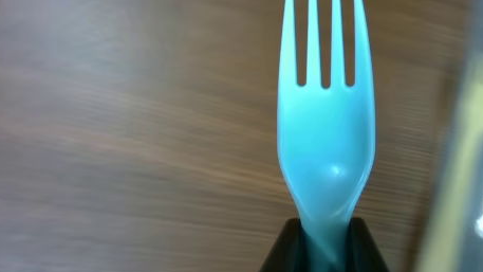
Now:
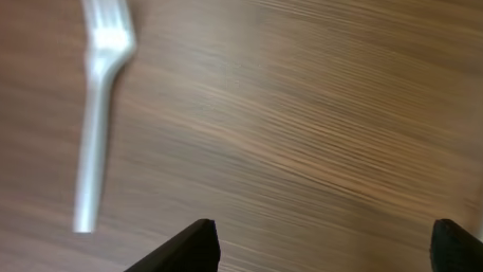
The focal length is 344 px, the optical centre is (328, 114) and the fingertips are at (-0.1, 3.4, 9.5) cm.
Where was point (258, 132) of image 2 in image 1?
[188, 144]
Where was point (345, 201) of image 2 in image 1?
[290, 209]
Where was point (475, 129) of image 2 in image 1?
[417, 119]
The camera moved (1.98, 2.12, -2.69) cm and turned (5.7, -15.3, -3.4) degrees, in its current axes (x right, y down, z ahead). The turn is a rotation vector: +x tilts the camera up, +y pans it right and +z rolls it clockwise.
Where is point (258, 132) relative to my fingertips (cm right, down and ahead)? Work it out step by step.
Match in image 1: (188, 144)
Lens distortion: small
Corrected for the turn = (188, 144) rotated by (-5.7, 15.3, 3.4) degrees = (283, 171)
Parallax in y = 171 - 132 = 39 px
Pixels from centre = 171 - 114 = 57 px
Depth = (focal length * move down - pixels from centre * move ahead) / parallax = (344 * 2.12 - 57 * (-2.69)) / 39 = (729.28 - (-153.33)) / 39 = 882.61 / 39 = 22.6 cm
Right of the camera = (x - centre x) * depth / focal length = (258 - 328) * 22.6 / 344 = -4.6 cm
Down from the camera = (y - centre y) * depth / focal length = (132 - 114) * 22.6 / 344 = 1.2 cm
Offset = (right, down, depth) - fingertips = (-4.6, 1.2, 22.6) - (-0.1, 3.4, 9.5) = (-4.5, -2.2, 13.1) cm
Between the fingers? no
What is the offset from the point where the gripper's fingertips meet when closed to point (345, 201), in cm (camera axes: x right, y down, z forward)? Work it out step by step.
Match in image 1: (290, 209)
Lens distortion: small
Corrected for the turn = (290, 209) rotated by (-5.7, 15.3, 3.4) degrees = (376, 248)
Parallax in y = 248 - 201 = 47 px
Pixels from centre = 248 - 114 = 134 px
Depth = (focal length * move down - pixels from centre * move ahead) / parallax = (344 * 2.12 - 134 * (-2.69)) / 47 = (729.28 - (-360.46)) / 47 = 1089.74 / 47 = 23.2 cm
Right of the camera = (x - centre x) * depth / focal length = (345 - 328) * 23.2 / 344 = 1.1 cm
Down from the camera = (y - centre y) * depth / focal length = (201 - 114) * 23.2 / 344 = 5.9 cm
Offset = (right, down, depth) - fingertips = (1.1, 5.9, 23.2) - (-0.1, 3.4, 9.5) = (1.2, 2.5, 13.7) cm
Between the fingers? no
